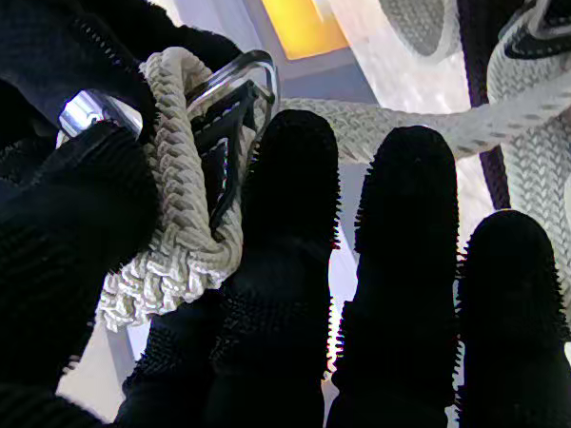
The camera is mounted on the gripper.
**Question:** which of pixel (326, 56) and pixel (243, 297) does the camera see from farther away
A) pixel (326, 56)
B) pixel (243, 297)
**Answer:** A

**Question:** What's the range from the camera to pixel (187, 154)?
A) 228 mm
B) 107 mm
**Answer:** B

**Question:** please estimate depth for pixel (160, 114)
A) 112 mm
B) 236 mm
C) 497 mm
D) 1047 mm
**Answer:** A

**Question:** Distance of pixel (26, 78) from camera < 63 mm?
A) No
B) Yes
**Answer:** A

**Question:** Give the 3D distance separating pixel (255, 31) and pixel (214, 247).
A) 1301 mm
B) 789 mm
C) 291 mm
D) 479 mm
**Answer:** D

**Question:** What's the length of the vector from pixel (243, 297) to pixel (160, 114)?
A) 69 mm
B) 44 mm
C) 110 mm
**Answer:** B

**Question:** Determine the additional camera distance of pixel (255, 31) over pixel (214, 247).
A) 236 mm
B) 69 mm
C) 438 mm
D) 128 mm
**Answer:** C

